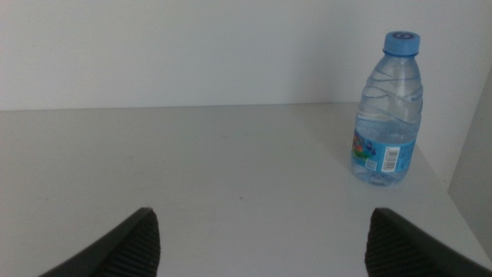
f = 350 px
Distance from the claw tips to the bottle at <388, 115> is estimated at 27.9 centimetres.
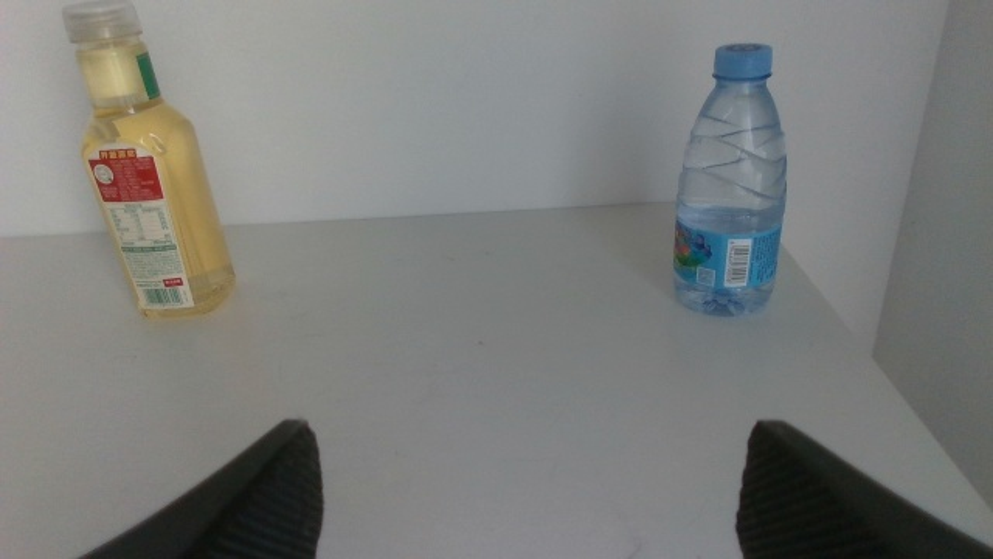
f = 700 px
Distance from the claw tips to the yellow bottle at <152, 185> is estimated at 41.3 centimetres.
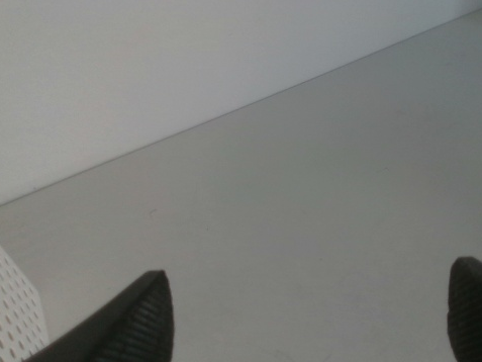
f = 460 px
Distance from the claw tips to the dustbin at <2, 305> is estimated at 35.7 centimetres.
